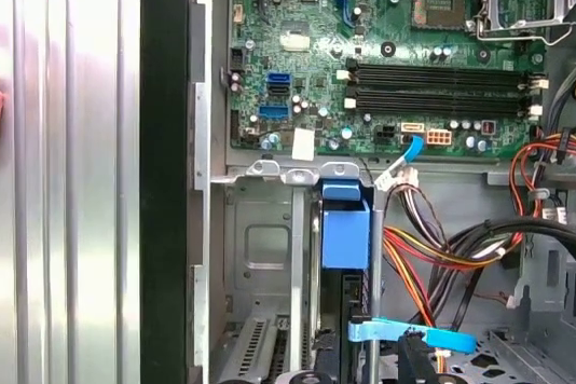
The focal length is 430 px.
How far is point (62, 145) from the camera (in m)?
0.337
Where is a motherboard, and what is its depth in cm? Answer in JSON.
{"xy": [358, 52], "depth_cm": 32.7}
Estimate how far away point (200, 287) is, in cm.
18.1
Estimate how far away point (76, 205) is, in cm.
34.0
